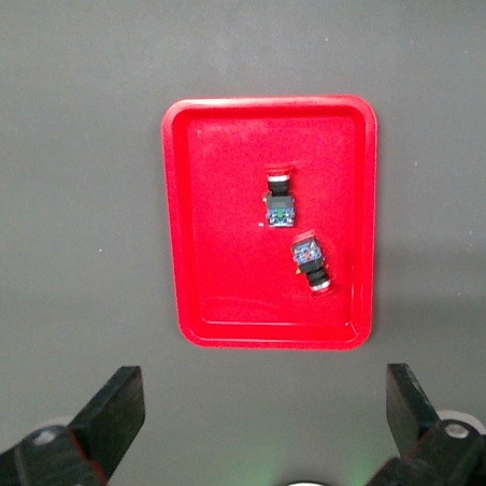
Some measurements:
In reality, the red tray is 266 millimeters wide.
